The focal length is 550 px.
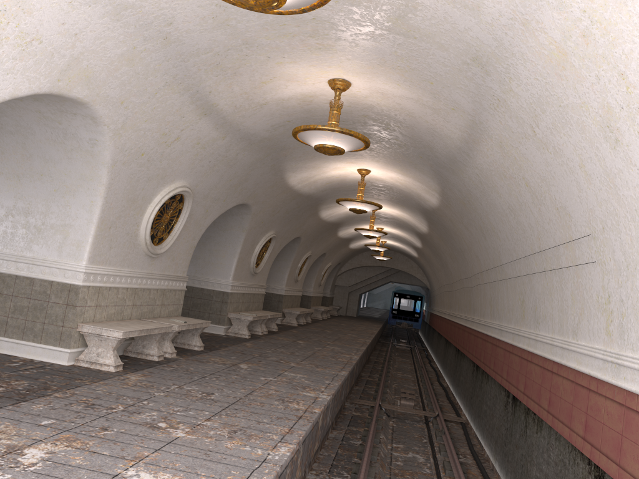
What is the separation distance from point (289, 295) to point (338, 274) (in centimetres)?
1173

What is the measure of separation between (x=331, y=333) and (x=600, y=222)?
530 inches

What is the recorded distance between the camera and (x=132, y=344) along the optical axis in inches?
316

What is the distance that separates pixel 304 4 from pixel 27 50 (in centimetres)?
246

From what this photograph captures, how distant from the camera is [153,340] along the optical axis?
7990 mm

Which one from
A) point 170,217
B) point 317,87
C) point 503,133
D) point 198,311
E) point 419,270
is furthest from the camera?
point 419,270

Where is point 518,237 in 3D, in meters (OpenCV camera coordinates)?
(2.68, -0.03, 7.45)

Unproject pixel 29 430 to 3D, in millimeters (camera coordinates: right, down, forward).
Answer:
(-2175, 1431, 4153)

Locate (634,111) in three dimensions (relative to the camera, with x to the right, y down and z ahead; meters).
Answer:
(1.96, -0.80, 3.44)

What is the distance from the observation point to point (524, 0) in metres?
3.74

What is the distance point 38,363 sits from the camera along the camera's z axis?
653 centimetres

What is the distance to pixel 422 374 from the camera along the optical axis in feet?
61.6

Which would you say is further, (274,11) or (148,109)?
(148,109)

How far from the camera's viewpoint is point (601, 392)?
4588 mm

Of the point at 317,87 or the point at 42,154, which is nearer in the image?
the point at 42,154

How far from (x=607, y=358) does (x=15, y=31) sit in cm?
537

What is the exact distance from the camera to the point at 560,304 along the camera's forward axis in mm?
5956

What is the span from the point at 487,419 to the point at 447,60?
278 inches

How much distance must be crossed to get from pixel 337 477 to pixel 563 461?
9.46ft

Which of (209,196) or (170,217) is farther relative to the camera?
(209,196)

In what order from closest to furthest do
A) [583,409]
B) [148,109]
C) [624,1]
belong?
[624,1]
[583,409]
[148,109]

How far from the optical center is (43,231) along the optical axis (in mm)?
6930

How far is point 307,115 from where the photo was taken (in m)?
8.37
